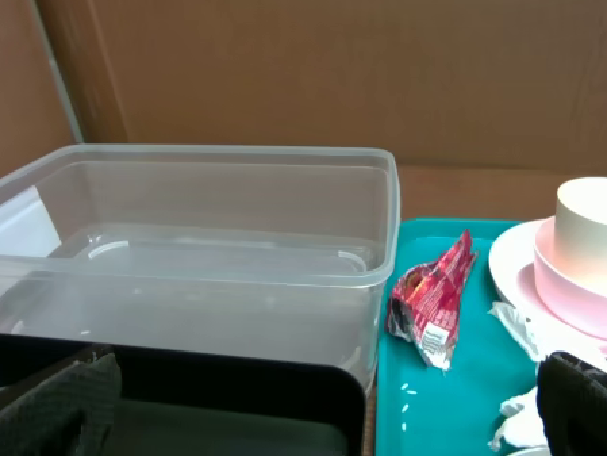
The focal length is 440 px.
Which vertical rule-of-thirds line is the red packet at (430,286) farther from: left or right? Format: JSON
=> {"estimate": "left"}
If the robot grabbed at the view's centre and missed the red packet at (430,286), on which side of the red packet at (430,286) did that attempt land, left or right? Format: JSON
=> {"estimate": "left"}
